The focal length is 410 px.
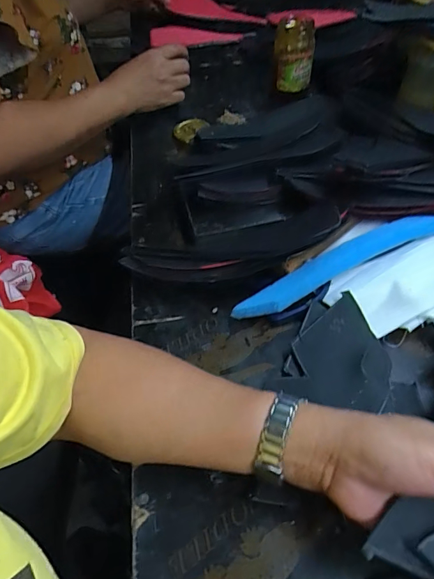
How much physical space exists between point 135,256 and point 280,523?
28.8 cm

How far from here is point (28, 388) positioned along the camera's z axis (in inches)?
9.96

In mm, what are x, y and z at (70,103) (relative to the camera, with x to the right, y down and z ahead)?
(-189, -239, 523)

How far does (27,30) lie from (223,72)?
13.22 inches

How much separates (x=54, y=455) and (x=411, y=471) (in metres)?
0.929

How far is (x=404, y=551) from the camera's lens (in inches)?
9.01

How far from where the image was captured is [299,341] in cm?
37.2

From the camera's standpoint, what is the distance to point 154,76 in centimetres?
59.2

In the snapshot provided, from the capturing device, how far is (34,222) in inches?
26.58

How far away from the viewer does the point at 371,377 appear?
0.341 m

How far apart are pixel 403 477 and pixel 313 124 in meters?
0.418

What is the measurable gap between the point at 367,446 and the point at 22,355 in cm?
21.7

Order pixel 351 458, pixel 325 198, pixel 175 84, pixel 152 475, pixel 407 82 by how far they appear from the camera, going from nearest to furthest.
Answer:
pixel 351 458 → pixel 152 475 → pixel 325 198 → pixel 407 82 → pixel 175 84

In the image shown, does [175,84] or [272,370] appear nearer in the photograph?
[272,370]

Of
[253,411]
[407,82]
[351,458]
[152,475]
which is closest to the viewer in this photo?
[351,458]

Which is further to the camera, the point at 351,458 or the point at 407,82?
the point at 407,82

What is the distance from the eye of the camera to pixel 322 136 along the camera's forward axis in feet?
1.600

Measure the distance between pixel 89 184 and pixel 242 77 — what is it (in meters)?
0.314

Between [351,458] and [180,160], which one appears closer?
[351,458]

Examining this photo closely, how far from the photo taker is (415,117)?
522 mm

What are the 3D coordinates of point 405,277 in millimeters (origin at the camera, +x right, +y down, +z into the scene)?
(179, -12, 385)

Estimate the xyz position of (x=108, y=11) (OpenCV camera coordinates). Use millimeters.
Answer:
(-225, -572, 838)

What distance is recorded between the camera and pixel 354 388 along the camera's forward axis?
0.337m
